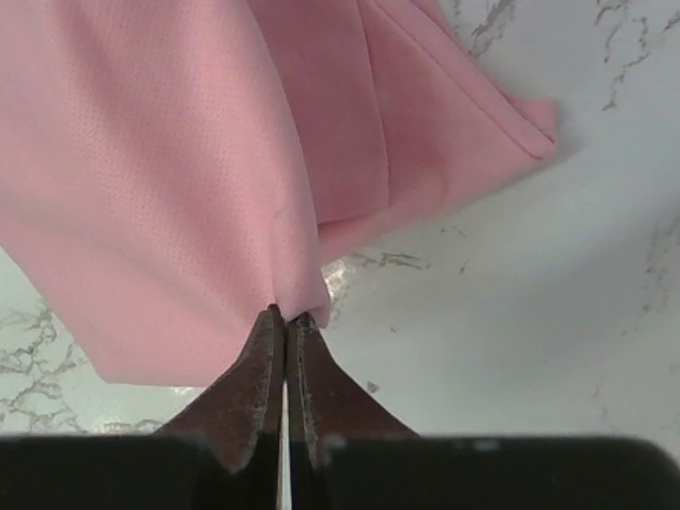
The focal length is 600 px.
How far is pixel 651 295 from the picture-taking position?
0.231 metres

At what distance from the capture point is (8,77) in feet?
0.501

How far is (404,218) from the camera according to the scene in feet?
0.734

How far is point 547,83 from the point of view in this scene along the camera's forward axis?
21.8cm

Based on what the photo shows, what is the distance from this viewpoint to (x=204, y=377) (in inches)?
7.11

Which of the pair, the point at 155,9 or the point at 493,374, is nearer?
the point at 155,9

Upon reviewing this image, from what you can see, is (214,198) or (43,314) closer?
(214,198)

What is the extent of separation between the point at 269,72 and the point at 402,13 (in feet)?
0.273

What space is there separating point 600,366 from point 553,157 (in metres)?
0.083

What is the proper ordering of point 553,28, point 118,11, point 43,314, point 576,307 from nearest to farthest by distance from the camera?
point 118,11 → point 553,28 → point 576,307 → point 43,314

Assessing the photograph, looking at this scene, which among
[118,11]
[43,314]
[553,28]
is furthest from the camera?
[43,314]

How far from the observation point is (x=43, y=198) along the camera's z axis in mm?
170

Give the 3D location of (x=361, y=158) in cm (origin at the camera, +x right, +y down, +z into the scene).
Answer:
(0.7, -3.4, 21.4)

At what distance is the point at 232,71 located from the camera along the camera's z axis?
14.6 cm

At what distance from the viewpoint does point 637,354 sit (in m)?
0.237

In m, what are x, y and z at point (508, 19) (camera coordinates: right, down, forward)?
(0.059, -0.083, 0.215)

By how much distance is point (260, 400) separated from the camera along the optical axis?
0.090 meters

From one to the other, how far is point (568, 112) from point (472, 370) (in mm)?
105

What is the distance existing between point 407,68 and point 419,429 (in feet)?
0.480

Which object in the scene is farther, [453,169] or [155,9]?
[453,169]

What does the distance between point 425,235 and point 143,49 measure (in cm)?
13.1

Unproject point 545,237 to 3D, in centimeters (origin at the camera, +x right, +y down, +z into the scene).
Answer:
(7.7, -0.7, 23.1)

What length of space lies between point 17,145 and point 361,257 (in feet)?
0.432
